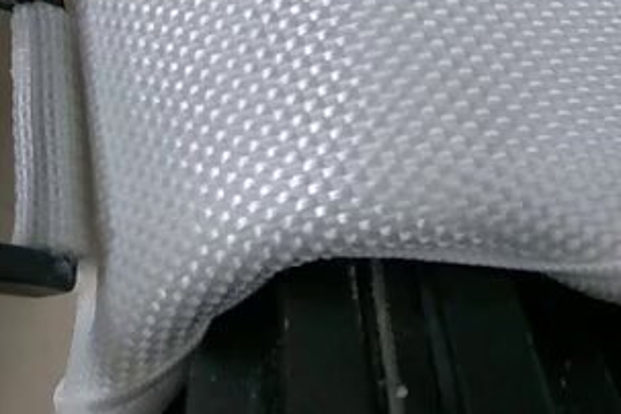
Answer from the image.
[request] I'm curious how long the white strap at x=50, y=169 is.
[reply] 2.4 cm
